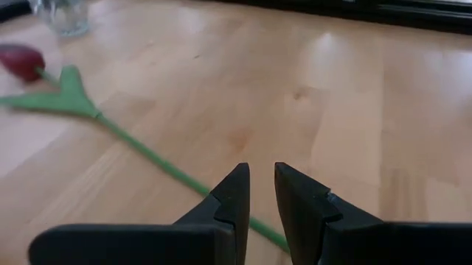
The remaining forward travel before the fingers are even with the green stem at (169, 168) is 5 cm.
To line up with the green stem at (169, 168), the gripper must shift left.
